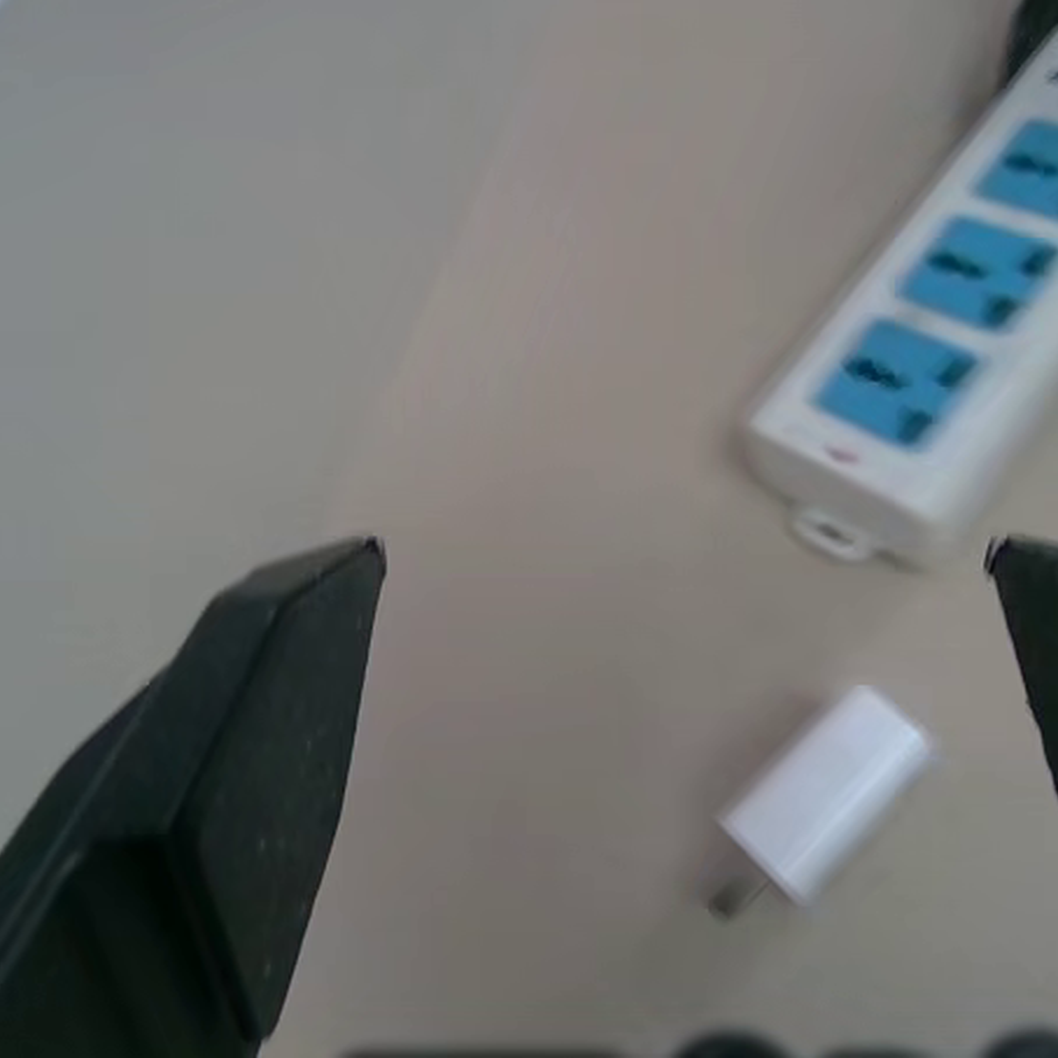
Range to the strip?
0.253 m
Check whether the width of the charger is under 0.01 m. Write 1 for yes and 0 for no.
0
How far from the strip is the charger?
0.152 m
